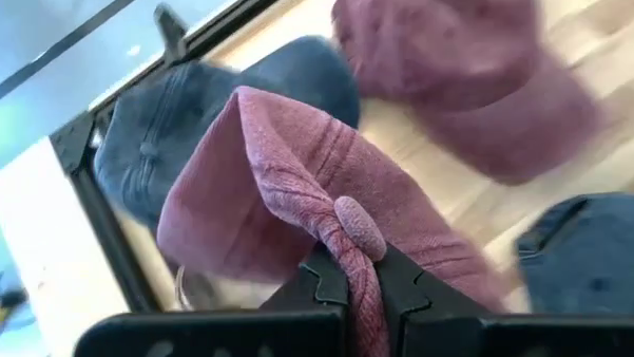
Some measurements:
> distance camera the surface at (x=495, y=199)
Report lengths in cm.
31.8 cm.
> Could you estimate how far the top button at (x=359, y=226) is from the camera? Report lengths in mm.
83 mm.
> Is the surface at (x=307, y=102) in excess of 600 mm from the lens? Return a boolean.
False
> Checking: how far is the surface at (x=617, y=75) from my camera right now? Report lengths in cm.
32.2 cm.
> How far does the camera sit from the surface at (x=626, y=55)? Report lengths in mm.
324 mm.
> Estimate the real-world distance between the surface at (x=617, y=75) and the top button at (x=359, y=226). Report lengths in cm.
38.6 cm.
